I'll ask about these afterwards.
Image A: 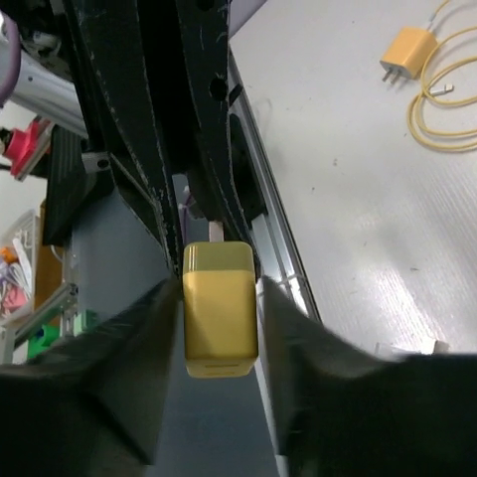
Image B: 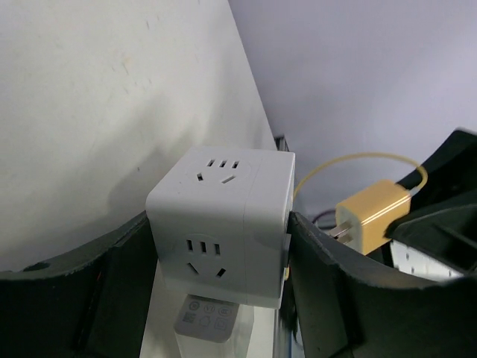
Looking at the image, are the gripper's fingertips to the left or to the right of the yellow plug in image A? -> Left
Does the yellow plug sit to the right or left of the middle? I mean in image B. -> Right
